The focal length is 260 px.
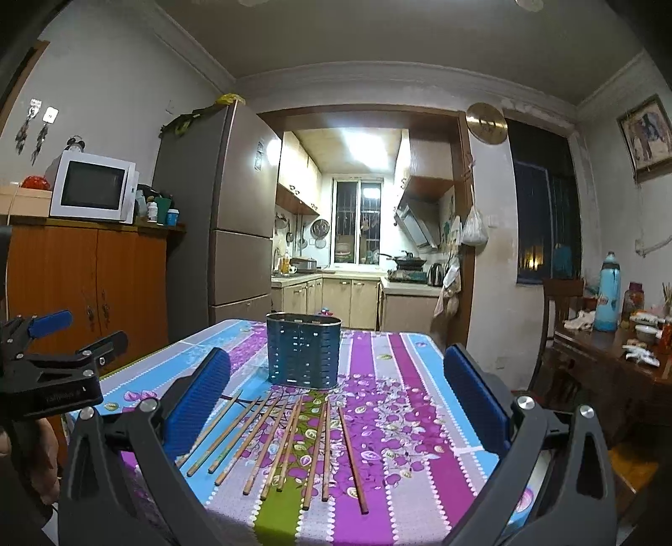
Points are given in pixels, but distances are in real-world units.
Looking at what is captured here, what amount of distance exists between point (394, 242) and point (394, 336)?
9.995 feet

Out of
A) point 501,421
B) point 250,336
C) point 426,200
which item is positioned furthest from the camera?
point 426,200

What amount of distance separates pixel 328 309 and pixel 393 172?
2233 mm

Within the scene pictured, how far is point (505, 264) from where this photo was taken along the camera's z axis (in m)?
1.49

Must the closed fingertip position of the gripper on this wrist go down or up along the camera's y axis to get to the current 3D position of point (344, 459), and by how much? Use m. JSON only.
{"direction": "down", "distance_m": 0.207}

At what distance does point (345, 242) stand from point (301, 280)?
160.0 cm

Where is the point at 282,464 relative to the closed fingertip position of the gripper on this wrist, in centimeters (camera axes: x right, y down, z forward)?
(-7.2, 20.2, 13.2)

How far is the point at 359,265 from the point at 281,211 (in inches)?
56.98

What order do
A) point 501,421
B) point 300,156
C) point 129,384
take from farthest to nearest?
1. point 300,156
2. point 129,384
3. point 501,421

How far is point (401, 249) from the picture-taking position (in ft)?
12.10

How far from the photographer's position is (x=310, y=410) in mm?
406

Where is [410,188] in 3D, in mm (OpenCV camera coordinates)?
(658, -802, 2148)

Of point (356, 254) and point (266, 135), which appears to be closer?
point (266, 135)

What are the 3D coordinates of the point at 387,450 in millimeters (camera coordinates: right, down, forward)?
(71, 245, 303)

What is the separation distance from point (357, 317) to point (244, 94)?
2943mm

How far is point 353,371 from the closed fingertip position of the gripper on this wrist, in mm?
485

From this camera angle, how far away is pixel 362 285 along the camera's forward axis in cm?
339.7

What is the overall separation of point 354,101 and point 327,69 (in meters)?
0.41

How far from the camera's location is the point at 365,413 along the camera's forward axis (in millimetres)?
404

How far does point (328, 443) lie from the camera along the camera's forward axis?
0.31 m

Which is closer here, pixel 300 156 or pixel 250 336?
pixel 250 336

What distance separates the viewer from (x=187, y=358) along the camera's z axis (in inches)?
21.68

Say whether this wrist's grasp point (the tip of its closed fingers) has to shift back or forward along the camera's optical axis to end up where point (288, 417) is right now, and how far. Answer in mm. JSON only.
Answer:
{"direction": "forward", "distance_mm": 250}

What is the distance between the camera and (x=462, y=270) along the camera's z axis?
5.241ft

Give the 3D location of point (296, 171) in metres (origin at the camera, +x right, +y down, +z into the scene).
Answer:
(-0.445, -1.149, 2.608)

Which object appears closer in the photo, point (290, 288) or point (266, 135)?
point (266, 135)

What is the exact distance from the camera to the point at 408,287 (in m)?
2.01
